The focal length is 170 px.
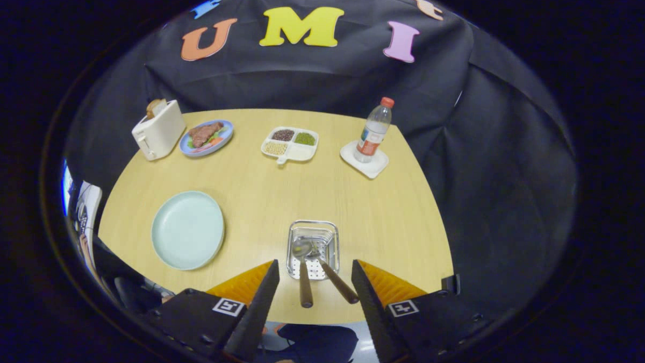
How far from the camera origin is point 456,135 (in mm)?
650

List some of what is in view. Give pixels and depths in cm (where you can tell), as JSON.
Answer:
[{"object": "white toaster", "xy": [158, 130]}, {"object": "wire cutlery holder", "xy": [316, 270]}, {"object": "water bottle", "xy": [372, 130]}, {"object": "pale green plate", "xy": [188, 229], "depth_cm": 28.5}]

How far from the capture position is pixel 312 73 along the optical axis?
2.109 feet

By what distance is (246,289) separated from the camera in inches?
3.20

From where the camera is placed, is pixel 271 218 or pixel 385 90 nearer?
pixel 271 218

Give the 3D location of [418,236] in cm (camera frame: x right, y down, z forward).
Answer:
(23.9, 15.3, 36.3)

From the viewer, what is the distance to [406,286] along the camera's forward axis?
3.26 inches

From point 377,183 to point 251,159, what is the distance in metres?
0.368

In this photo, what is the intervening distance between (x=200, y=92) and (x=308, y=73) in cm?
59.4

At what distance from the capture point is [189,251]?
253mm

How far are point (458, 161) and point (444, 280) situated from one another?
658 mm

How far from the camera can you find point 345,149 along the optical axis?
0.524m

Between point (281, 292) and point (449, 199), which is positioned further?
point (449, 199)

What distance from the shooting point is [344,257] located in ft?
1.010

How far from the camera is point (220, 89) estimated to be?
25.62 inches

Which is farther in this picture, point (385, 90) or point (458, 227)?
point (385, 90)

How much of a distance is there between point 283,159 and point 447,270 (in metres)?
0.556

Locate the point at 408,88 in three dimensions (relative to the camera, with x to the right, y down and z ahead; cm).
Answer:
(41.7, -52.7, 64.5)
